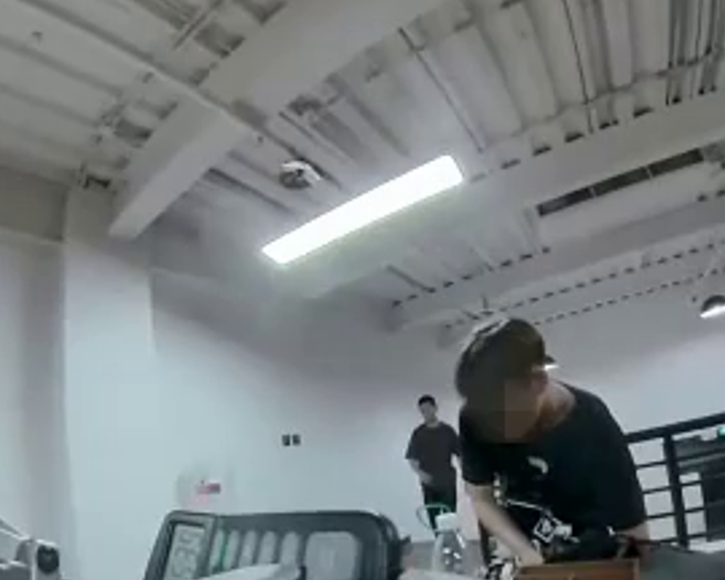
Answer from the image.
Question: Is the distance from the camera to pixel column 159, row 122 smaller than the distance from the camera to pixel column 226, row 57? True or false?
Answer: false

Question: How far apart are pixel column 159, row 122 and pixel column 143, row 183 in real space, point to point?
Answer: about 0.35 m

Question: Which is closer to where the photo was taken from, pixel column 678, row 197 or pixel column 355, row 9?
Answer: pixel column 355, row 9

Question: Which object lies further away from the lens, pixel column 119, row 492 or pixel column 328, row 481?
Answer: pixel column 328, row 481

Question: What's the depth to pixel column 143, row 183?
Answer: about 1.99 m

